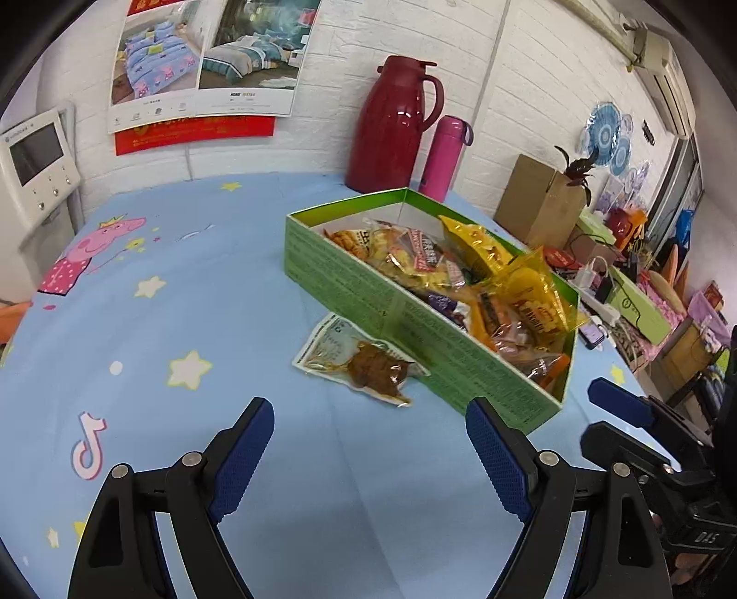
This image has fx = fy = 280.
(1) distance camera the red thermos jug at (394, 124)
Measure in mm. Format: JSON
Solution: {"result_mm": 426}
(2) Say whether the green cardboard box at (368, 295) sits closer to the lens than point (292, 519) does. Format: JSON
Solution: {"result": false}
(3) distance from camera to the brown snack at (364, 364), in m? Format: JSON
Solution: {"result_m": 0.208}
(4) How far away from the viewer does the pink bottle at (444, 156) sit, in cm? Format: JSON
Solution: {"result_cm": 49.0}
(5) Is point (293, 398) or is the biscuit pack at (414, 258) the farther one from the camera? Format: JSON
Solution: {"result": "biscuit pack at (414, 258)"}
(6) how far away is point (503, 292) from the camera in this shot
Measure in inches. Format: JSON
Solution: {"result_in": 9.1}
